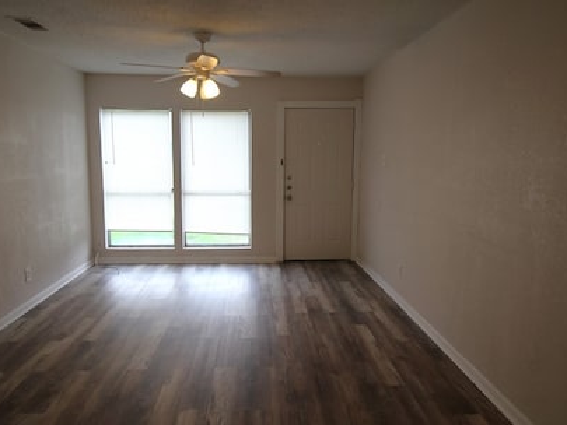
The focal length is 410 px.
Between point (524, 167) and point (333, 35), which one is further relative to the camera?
point (333, 35)

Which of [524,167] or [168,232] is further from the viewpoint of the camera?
[168,232]

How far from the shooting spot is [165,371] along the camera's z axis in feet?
8.98

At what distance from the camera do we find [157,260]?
5.43 metres

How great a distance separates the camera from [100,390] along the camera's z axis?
2.49 meters

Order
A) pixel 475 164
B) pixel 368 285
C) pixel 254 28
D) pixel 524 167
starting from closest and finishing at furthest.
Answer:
pixel 524 167
pixel 475 164
pixel 254 28
pixel 368 285

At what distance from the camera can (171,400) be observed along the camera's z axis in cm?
241

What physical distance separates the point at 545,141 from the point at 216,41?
8.61ft

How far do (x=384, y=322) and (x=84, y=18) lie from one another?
11.1ft

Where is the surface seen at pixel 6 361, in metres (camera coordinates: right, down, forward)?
(-1.94, 1.04, 2.80)

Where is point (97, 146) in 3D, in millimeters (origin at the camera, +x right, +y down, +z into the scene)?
(-2388, -852, 5151)

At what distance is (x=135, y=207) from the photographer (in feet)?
17.6

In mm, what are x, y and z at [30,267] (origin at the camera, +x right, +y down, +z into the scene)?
(-2378, 516, 3749)

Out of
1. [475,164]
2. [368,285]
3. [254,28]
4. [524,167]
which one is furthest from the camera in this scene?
[368,285]

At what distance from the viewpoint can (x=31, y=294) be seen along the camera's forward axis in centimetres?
379

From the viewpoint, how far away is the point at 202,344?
3124mm

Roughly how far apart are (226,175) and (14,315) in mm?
2875

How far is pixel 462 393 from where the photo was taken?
2581mm

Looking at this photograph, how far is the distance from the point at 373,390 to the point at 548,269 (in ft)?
3.96

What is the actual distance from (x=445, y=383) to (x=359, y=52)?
299 cm

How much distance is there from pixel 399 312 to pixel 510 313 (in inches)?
61.9

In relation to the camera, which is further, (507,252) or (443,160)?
(443,160)

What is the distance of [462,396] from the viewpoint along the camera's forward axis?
2551 mm
